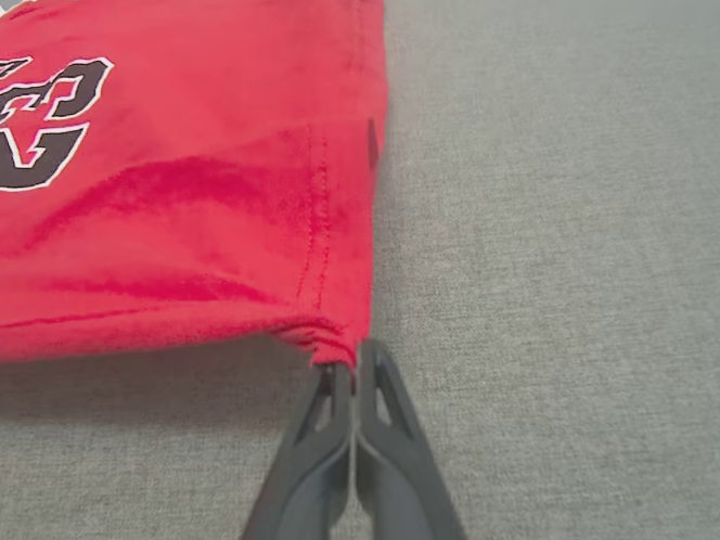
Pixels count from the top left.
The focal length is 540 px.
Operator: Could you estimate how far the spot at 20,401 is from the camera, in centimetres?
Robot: 16.4
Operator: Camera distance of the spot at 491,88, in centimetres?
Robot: 23.2
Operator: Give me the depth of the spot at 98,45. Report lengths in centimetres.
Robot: 29.4
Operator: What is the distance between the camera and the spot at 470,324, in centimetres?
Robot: 16.1
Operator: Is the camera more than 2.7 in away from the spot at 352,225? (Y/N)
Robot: Y
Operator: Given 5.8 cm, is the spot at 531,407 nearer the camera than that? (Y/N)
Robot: N
